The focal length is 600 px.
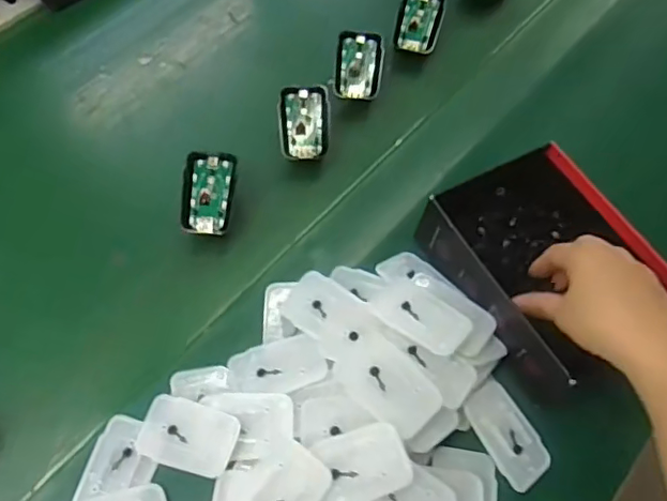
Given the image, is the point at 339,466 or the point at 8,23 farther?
the point at 8,23

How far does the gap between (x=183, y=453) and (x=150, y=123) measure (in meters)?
0.31

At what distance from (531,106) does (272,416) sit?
16.59 inches

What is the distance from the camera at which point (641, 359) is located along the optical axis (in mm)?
365

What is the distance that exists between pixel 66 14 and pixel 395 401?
0.54 metres

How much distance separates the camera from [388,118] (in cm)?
58.7

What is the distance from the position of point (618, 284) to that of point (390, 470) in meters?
0.18

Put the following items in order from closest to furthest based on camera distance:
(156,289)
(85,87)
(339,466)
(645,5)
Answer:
(339,466) < (156,289) < (85,87) < (645,5)

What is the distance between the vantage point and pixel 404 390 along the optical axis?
0.40 meters

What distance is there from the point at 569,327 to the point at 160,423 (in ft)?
0.94

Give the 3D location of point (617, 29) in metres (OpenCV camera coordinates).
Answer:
(0.315, -0.246, 0.705)

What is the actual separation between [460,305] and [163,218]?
0.25m

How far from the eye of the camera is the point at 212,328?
457mm

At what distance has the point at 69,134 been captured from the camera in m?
0.54

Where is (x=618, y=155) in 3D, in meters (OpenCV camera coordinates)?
(0.273, -0.090, 0.601)

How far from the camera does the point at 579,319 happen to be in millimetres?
398

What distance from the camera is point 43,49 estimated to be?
0.60 metres

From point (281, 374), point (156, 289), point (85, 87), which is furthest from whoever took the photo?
point (85, 87)

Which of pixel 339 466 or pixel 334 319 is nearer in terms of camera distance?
pixel 339 466

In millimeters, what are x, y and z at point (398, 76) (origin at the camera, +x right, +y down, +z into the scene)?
(64, -174, 617)

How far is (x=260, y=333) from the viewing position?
1.471 ft

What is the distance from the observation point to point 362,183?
0.55 meters
